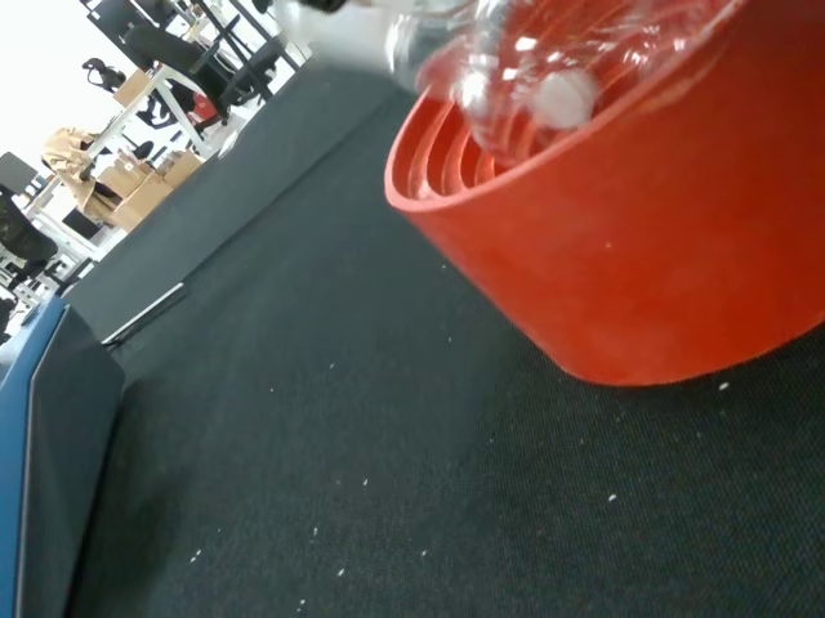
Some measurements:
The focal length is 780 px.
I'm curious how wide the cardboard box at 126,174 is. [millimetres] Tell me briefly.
213 millimetres wide.
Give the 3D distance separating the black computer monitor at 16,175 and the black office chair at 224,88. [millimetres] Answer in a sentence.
The distance is about 1840 millimetres.
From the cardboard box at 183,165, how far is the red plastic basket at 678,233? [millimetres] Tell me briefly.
Estimated: 4410 millimetres.
